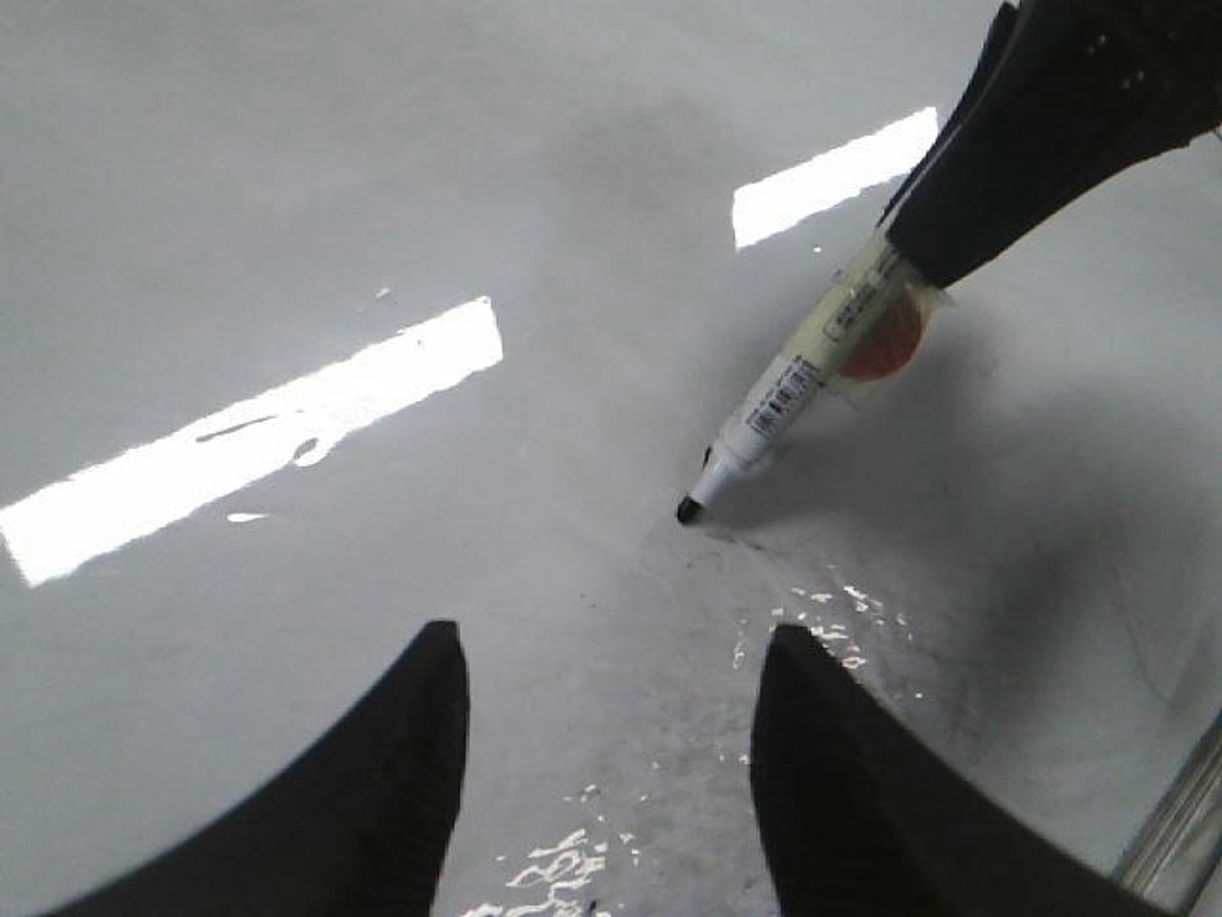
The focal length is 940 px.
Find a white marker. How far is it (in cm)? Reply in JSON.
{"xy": [875, 281], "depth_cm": 24.9}
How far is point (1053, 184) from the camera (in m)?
0.228
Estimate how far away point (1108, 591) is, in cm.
31.9
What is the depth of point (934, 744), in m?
0.263
